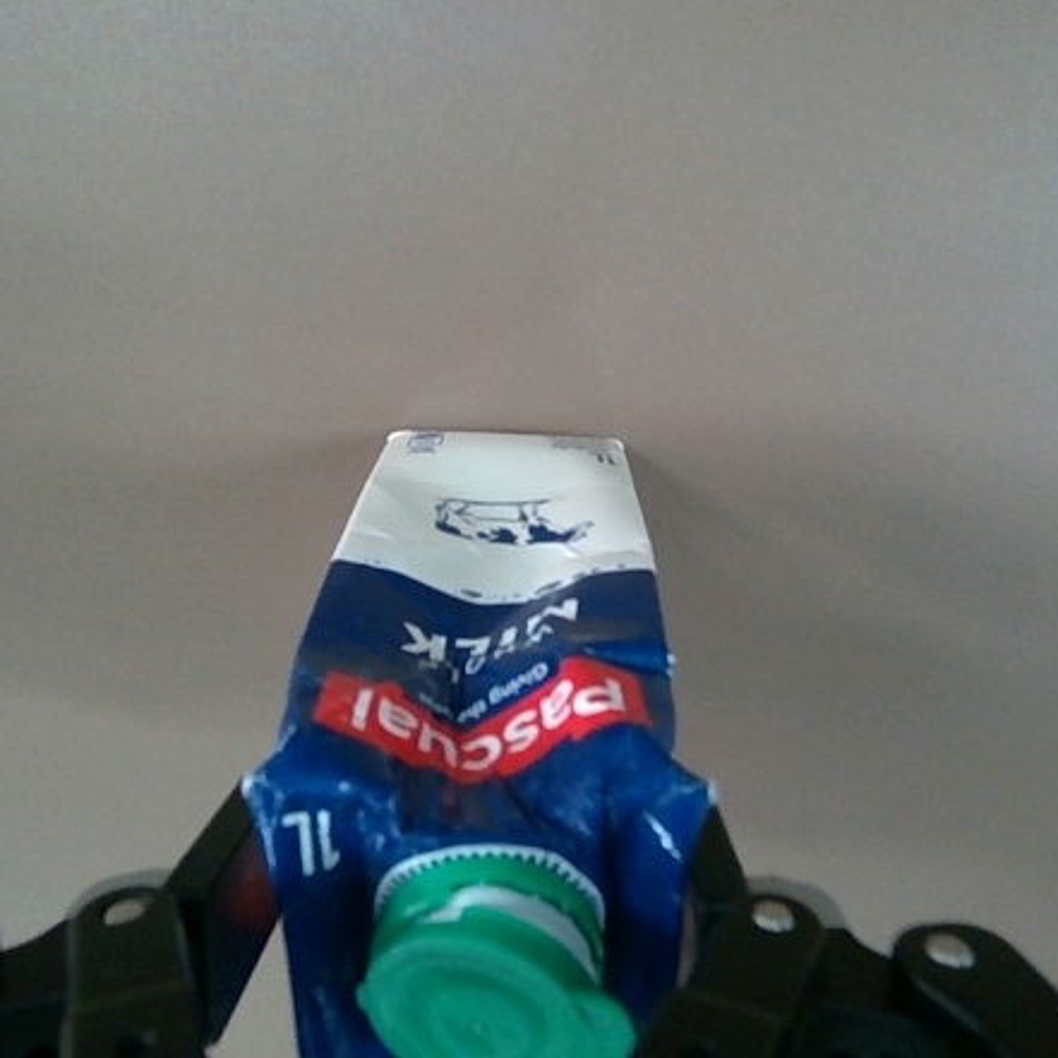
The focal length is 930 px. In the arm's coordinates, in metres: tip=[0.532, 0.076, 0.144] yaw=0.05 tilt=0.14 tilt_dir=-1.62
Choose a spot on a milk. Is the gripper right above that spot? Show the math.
Milk: pixel (481, 699)
Where the gripper would land: (482, 823)
Offset right in the picture ≈ 0.000 m
Offset up in the picture ≈ 0.026 m
Picture right, in the arm's axes = (cos(yaw), sin(yaw)) = (cos(0.05), sin(0.05)) = (0.999, 0.050)
Picture up, in the arm's axes = (-sin(yaw), cos(yaw)) = (-0.050, 0.999)
Move = offset right * picture right + offset up * picture up = 0.000 * (0.999, 0.050) + 0.026 * (-0.050, 0.999) = (-0.001, 0.026) m
New position = tip + move = (0.532, 0.076) + (-0.001, 0.026) = (0.531, 0.102) m
Length of the move = sqrt((-0.001)^2 + 0.026^2) = 0.026 m
Lined up (within 0.02 m)? 0.026 >= 0.02, so no
